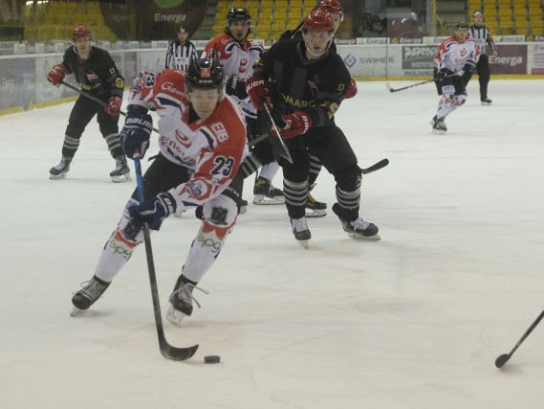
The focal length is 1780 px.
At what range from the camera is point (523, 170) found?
40.8 ft

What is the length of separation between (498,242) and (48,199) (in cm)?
330

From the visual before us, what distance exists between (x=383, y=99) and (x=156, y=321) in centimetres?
1993

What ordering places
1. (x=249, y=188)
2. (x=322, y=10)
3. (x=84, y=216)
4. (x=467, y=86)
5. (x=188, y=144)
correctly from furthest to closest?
(x=467, y=86)
(x=249, y=188)
(x=84, y=216)
(x=322, y=10)
(x=188, y=144)

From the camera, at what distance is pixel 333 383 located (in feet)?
15.3

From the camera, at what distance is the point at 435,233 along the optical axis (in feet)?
28.4

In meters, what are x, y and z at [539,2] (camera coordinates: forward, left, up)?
(35.77, -5.37, 4.05)

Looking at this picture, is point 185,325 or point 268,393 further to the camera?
point 185,325

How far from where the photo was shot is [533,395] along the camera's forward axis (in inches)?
177

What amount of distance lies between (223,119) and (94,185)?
6.16 metres

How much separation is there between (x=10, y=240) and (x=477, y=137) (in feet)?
28.6

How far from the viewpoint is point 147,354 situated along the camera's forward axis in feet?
16.8

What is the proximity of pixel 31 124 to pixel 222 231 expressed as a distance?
44.5 ft

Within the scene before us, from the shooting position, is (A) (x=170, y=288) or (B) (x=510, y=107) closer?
(A) (x=170, y=288)

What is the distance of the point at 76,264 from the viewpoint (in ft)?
24.4

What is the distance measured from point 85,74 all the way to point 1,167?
1.51 meters

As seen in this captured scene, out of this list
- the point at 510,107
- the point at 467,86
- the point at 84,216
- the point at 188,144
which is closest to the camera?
the point at 188,144

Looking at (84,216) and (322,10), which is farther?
(84,216)

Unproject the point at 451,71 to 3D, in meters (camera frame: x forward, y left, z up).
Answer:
(17.72, -1.79, 1.32)

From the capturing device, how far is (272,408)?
4.34 metres

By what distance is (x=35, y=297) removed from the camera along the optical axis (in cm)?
640

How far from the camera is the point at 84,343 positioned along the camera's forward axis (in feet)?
17.5

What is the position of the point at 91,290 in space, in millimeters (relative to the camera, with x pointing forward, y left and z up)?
(5879, 597, -284)
